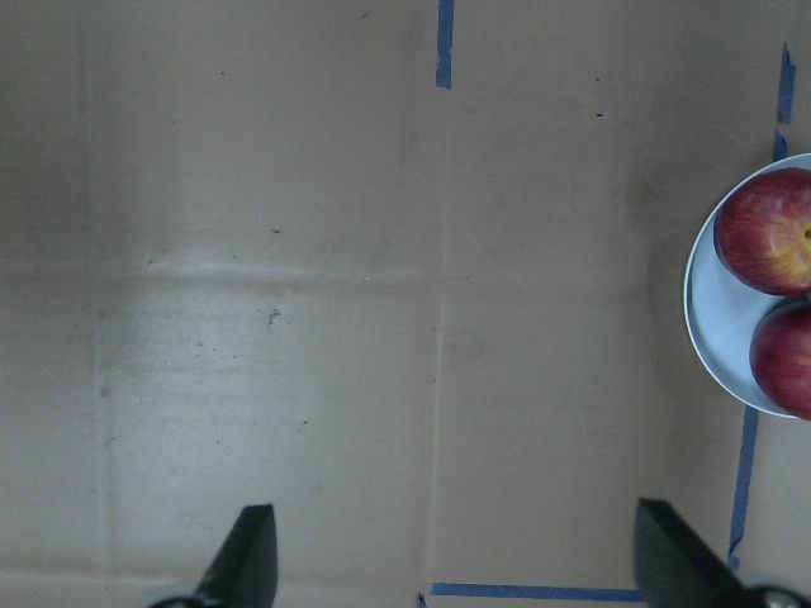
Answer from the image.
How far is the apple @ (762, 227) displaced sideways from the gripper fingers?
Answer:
Right by 19.7 cm
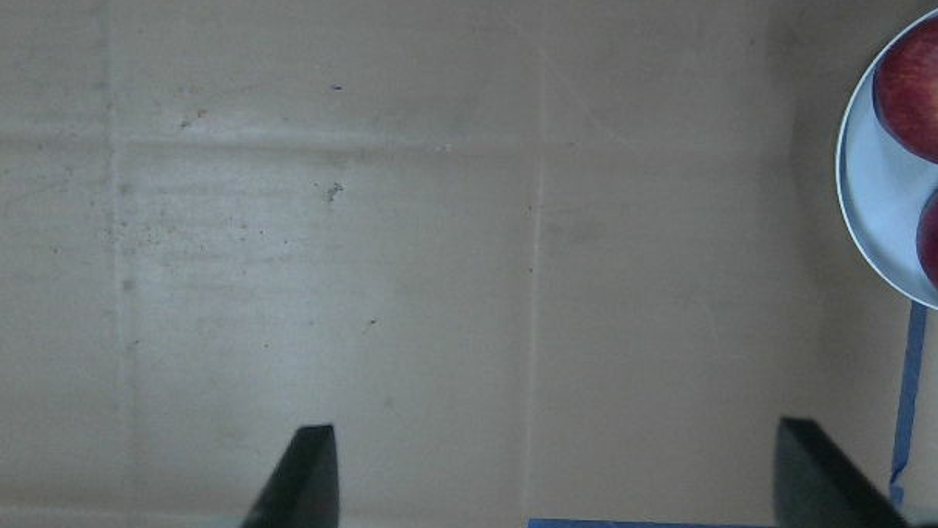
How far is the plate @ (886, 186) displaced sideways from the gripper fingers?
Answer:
Right by 21.0 cm
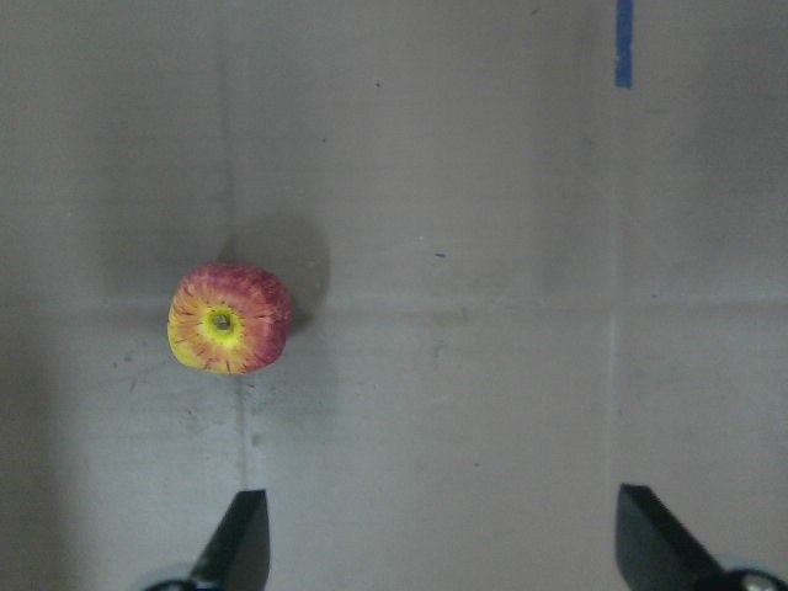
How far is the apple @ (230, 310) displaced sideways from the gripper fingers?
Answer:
Left by 10.4 cm
